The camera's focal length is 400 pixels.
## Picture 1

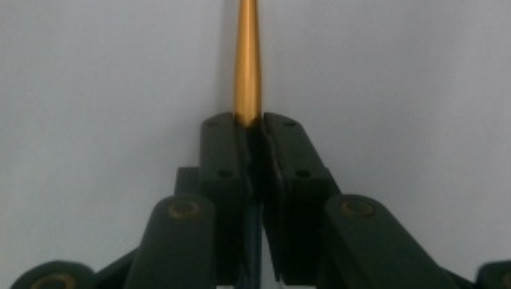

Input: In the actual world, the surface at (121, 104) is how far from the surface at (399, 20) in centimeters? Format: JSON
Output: {"result_cm": 8.2}
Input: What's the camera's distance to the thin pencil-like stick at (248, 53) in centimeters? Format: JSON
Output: {"result_cm": 9.7}
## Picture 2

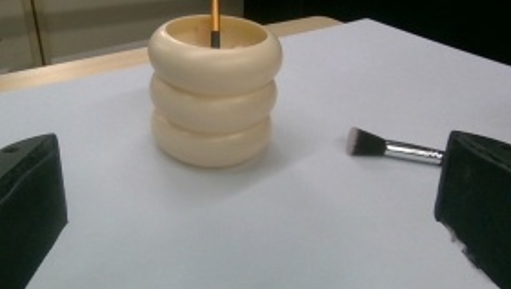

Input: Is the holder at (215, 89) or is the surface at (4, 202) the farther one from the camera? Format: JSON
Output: {"result": "holder at (215, 89)"}
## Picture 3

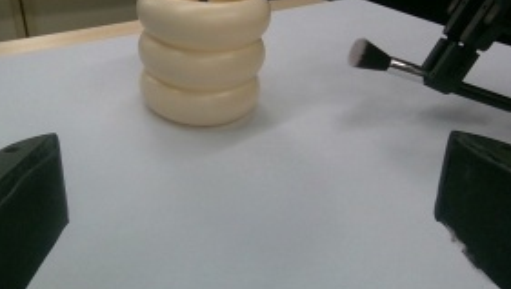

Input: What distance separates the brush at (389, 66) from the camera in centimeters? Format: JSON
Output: {"result_cm": 34.3}
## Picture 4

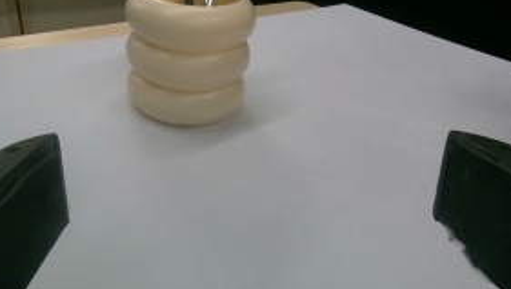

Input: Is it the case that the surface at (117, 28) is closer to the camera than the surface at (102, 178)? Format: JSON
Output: {"result": false}
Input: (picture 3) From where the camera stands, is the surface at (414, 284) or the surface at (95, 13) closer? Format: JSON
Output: {"result": "surface at (414, 284)"}
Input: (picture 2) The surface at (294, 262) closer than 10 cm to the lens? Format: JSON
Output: {"result": false}
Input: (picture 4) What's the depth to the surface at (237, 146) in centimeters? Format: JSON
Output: {"result_cm": 31.1}
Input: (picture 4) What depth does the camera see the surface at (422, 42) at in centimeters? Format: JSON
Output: {"result_cm": 58.7}
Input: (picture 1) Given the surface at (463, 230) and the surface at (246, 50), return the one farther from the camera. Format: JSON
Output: {"result": "surface at (463, 230)"}
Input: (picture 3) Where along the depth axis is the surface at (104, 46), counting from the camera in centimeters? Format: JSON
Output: {"result_cm": 42.0}
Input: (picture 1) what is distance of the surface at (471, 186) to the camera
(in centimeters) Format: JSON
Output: {"result_cm": 12.4}
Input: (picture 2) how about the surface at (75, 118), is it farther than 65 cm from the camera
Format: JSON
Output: {"result": false}
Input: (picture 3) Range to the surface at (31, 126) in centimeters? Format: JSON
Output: {"result_cm": 28.5}
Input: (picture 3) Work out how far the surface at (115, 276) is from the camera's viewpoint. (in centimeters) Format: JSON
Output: {"result_cm": 19.5}
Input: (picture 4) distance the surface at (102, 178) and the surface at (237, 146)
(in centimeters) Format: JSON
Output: {"result_cm": 10.5}
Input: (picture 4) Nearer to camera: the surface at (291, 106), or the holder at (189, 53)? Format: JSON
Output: {"result": "holder at (189, 53)"}
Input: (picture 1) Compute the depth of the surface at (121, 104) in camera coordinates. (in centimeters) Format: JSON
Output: {"result_cm": 10.3}
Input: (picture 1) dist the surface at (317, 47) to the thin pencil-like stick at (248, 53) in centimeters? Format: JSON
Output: {"result_cm": 2.5}
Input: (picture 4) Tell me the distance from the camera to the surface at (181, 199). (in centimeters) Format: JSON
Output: {"result_cm": 25.3}
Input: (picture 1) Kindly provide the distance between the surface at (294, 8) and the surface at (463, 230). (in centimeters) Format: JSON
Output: {"result_cm": 8.2}
